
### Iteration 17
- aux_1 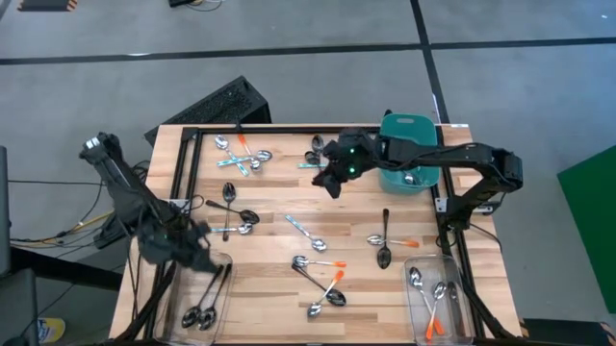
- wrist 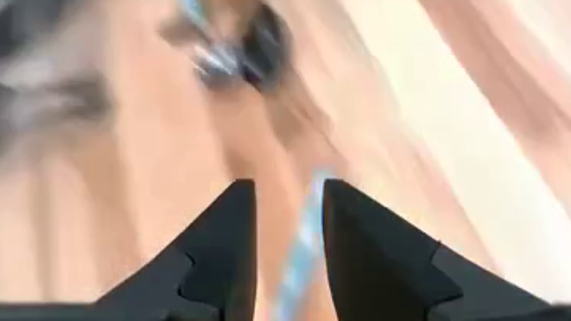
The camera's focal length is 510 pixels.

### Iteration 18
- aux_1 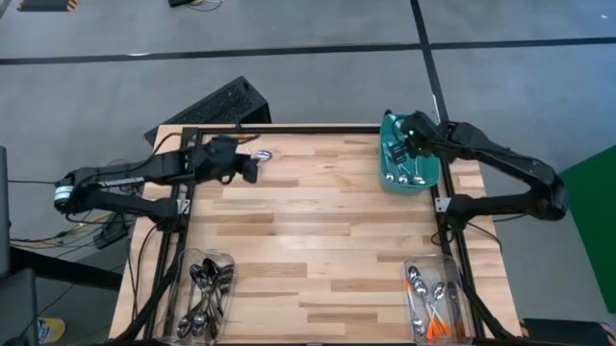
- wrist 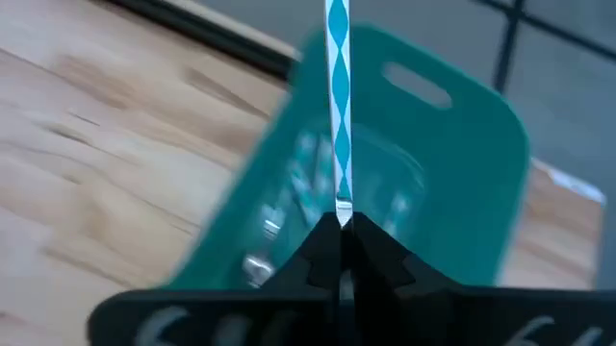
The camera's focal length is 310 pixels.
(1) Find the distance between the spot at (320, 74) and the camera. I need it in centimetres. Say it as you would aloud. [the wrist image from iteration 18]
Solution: twenty-seven centimetres
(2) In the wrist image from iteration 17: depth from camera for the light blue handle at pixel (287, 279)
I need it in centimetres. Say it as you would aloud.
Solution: thirty-three centimetres
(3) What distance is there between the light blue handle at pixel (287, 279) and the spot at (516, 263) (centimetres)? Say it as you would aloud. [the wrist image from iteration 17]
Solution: thirteen centimetres
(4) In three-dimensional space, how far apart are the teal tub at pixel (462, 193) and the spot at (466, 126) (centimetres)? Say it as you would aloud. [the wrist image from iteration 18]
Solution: six centimetres
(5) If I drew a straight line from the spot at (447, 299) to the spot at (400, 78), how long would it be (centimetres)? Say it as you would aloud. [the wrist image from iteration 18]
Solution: twenty-seven centimetres
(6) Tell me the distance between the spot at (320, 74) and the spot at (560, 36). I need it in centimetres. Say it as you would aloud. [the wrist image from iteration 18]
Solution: one hundred ninety-one centimetres
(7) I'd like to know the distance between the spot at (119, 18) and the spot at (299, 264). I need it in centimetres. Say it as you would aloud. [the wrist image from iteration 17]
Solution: thirty-two centimetres
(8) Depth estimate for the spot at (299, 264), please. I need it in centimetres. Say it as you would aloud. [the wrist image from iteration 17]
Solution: thirty-three centimetres
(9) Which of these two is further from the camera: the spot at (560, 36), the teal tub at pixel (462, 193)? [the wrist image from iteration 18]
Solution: the spot at (560, 36)
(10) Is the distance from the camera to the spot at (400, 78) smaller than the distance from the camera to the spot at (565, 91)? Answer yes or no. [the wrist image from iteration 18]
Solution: yes
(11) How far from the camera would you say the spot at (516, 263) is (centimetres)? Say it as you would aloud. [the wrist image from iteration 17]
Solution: twenty-eight centimetres
